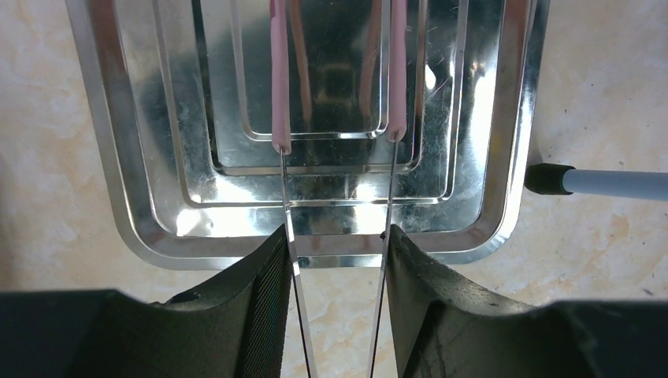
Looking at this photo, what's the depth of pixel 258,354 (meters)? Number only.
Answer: 0.083
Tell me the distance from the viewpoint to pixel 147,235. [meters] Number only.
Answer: 0.225
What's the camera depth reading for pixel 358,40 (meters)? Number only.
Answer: 0.197
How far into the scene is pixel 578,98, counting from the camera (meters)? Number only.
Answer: 0.208
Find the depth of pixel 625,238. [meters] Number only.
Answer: 0.236
